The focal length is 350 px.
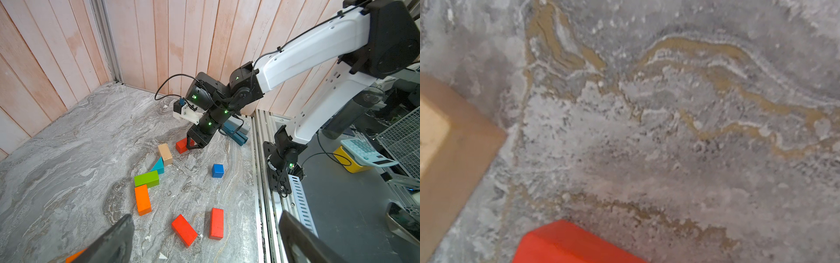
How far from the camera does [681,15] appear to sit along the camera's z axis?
116mm

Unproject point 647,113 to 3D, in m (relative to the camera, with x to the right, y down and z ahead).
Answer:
(0.006, -0.004, 0.114)

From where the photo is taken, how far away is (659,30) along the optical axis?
117mm

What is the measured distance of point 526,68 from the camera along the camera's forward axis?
0.396 ft

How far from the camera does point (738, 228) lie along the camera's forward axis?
10.6cm

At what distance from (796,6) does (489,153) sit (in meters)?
0.10

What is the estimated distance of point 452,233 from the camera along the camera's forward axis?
119mm

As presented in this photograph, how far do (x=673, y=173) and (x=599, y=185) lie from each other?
0.078 feet

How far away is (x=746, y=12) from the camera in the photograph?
114 millimetres

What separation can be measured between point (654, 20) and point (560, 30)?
30 mm

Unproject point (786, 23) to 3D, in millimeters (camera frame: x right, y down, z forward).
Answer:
(48, -30, 112)

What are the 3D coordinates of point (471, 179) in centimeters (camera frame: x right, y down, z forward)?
(-4.9, 1.5, 11.2)

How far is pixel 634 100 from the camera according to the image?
115 mm

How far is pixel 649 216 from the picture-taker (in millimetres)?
109

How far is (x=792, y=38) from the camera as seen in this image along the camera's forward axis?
11.1cm

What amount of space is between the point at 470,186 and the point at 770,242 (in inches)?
3.79

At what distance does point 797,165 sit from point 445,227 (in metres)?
0.11

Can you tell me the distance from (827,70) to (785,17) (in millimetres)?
20
